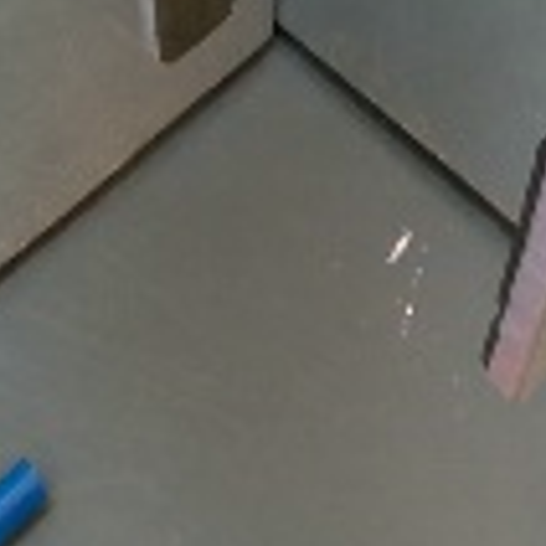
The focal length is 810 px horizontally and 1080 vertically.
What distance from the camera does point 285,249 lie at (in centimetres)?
36.8

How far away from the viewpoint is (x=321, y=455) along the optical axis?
31.5cm

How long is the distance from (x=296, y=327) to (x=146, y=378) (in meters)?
0.065

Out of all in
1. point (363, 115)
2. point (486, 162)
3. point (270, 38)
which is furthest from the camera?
point (270, 38)

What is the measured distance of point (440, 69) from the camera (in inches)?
15.19

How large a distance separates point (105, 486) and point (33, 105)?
13.7 centimetres

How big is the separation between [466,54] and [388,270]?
8.7cm

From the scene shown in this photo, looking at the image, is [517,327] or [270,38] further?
[270,38]

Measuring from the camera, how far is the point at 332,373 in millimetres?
334

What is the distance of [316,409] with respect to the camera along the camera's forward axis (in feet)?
1.066

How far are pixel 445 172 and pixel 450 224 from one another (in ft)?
0.084

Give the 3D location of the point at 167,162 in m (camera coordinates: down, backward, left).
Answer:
(-0.040, -0.398, 0.051)

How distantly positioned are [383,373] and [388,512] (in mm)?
48

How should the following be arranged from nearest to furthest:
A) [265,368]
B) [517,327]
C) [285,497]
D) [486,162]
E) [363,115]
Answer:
1. [517,327]
2. [285,497]
3. [265,368]
4. [486,162]
5. [363,115]

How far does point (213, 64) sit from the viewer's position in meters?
0.415

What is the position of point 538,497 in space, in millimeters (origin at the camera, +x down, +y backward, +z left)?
(64, -303, -101)

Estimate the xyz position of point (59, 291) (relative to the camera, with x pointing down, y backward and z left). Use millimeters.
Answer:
(6, -360, 95)

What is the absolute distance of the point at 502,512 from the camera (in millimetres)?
300

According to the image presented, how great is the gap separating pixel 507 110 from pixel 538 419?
0.362ft

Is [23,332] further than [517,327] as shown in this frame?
Yes

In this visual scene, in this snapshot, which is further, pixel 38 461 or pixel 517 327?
pixel 38 461

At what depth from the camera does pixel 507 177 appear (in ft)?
1.204

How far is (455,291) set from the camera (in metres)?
0.353
